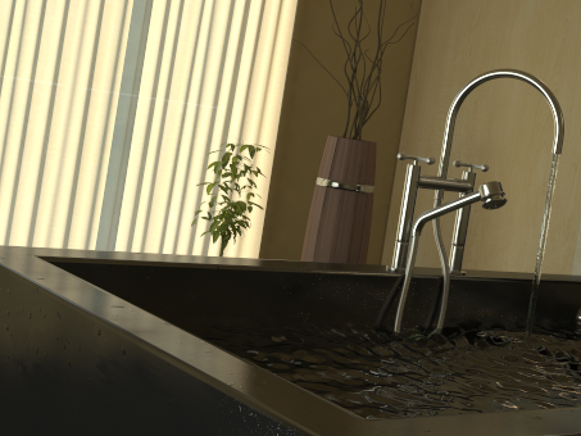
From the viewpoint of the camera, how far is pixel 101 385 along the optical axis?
1480 millimetres

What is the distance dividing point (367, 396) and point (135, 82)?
9.17 feet

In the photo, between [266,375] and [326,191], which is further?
[326,191]

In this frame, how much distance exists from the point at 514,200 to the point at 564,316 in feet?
6.39

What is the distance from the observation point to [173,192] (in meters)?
4.53

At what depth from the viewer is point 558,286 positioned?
105 inches

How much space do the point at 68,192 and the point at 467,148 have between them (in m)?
1.68

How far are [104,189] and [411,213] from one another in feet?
7.20

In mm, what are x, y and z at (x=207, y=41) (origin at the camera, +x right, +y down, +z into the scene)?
(-331, -701, 4508)

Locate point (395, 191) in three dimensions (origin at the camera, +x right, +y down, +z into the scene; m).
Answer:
(0.48, -0.12, 5.20)

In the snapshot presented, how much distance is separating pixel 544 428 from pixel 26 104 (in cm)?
320

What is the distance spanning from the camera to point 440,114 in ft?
16.3

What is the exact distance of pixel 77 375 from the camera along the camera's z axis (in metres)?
1.54

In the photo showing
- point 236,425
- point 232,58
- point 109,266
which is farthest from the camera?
point 232,58

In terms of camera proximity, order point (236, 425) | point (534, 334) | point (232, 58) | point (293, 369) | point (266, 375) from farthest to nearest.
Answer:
1. point (232, 58)
2. point (534, 334)
3. point (293, 369)
4. point (266, 375)
5. point (236, 425)

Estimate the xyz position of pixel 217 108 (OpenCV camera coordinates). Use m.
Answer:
(-0.29, -0.44, 4.57)

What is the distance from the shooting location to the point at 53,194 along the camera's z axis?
168 inches

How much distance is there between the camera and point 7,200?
13.7 ft

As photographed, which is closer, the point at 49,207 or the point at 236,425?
the point at 236,425

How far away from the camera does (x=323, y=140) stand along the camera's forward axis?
16.3 feet

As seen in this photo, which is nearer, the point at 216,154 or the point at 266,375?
the point at 266,375

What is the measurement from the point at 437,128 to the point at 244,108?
0.91 meters

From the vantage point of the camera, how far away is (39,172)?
4.21 metres
